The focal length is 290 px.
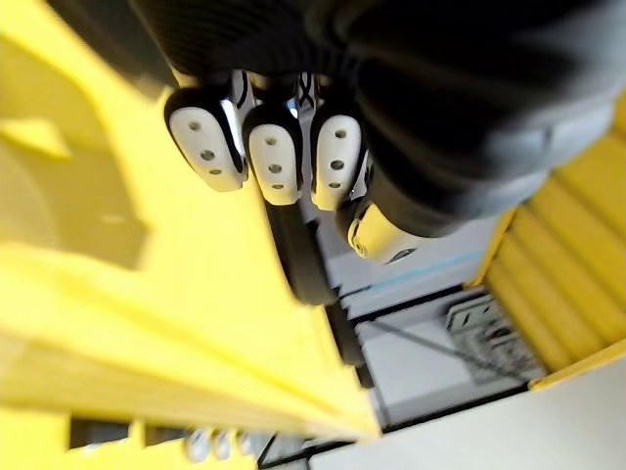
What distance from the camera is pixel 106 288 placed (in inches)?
3.04

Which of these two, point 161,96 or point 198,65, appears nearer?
point 198,65

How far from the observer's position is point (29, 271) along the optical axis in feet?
0.20

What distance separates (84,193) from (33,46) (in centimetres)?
4.6

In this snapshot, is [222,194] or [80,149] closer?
[80,149]

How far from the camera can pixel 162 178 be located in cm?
12.6

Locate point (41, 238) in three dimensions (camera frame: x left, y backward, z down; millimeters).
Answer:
(63, -66, -1)

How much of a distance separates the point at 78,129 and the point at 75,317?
6.0 centimetres

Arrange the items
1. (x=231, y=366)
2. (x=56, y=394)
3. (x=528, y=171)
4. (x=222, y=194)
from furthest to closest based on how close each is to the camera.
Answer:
(x=222, y=194) → (x=231, y=366) → (x=56, y=394) → (x=528, y=171)

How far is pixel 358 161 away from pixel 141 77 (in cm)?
11.8

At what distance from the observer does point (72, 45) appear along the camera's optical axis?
0.10 metres

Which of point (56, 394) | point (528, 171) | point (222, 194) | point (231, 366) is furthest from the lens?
point (222, 194)

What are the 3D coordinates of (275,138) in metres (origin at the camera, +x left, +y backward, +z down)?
(0.014, -0.085, -0.030)

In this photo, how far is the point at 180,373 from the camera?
94 millimetres

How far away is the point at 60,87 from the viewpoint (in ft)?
0.29

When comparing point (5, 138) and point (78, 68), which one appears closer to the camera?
point (5, 138)

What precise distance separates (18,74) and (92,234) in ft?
0.15

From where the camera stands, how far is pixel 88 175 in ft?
0.29

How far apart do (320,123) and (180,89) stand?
3.8 centimetres

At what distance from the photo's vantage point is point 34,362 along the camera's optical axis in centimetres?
6.5

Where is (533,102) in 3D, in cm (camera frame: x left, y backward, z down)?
(-3.2, -4.5, -2.1)

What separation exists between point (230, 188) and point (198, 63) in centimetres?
4.8

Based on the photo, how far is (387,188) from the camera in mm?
71
